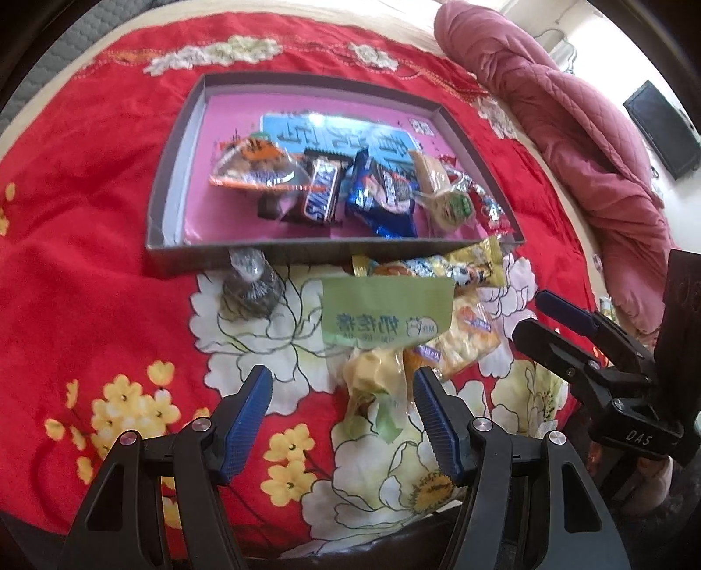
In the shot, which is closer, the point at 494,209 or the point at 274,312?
the point at 274,312

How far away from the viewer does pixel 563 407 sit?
0.21m

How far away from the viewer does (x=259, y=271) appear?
0.13 metres

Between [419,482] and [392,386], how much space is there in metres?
0.07

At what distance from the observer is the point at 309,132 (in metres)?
0.22

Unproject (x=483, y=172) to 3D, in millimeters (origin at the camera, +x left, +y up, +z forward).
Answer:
(-154, 142, 249)

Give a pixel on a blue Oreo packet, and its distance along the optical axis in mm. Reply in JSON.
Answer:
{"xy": [380, 193], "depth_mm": 176}

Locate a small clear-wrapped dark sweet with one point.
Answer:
(249, 287)

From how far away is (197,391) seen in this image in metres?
0.12

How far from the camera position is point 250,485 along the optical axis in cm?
11.1

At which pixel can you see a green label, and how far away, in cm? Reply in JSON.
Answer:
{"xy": [451, 205], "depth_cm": 18.8}

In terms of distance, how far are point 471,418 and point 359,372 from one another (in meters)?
0.07

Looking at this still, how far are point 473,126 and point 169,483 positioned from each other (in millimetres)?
534

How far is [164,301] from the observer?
12.8cm

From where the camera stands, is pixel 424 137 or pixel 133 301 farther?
pixel 424 137

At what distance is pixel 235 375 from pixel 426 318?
0.11 meters

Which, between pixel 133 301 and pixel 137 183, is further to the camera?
pixel 137 183

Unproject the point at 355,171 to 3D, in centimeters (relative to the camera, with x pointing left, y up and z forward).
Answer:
(-0.7, 9.4, 18.2)

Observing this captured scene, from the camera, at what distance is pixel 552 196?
356 mm

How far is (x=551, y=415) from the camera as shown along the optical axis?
0.639ft
